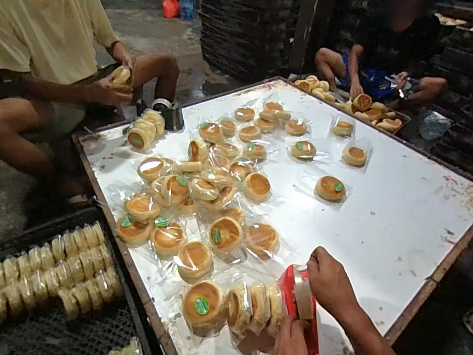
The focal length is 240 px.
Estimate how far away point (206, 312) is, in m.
0.53
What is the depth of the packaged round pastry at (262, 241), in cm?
68.7
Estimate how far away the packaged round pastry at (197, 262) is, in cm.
63.1
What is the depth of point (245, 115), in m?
1.16
